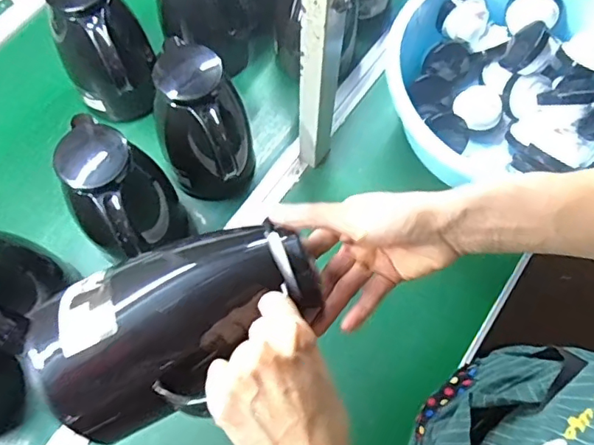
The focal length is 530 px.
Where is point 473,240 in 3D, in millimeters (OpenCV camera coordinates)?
(125, 13, 374)

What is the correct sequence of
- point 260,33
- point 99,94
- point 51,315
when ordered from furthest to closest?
point 260,33, point 99,94, point 51,315

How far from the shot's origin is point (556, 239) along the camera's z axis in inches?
14.43

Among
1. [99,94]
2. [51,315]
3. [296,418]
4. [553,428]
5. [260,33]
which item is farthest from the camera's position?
[260,33]

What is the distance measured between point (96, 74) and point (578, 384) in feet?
2.31

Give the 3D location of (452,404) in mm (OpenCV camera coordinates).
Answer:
(151, 177, 514)

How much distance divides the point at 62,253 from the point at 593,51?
80.6 cm

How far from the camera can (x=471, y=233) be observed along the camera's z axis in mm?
372

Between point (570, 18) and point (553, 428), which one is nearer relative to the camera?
point (553, 428)

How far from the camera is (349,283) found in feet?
1.44

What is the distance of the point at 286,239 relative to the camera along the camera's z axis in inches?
15.63

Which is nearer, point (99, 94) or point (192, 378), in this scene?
point (192, 378)

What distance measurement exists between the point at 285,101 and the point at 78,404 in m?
0.60

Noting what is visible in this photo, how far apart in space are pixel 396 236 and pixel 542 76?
0.54 m

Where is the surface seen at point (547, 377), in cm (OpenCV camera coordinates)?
(23.0, 14.2, 48.4)

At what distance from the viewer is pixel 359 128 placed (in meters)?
0.81

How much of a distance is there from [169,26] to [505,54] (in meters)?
0.51

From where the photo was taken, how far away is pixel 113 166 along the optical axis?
572mm

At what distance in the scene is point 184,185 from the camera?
0.78m

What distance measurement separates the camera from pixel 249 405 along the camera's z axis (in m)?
0.32

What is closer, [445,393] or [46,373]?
[46,373]

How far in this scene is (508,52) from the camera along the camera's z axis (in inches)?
30.74

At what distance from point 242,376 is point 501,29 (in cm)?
72.8
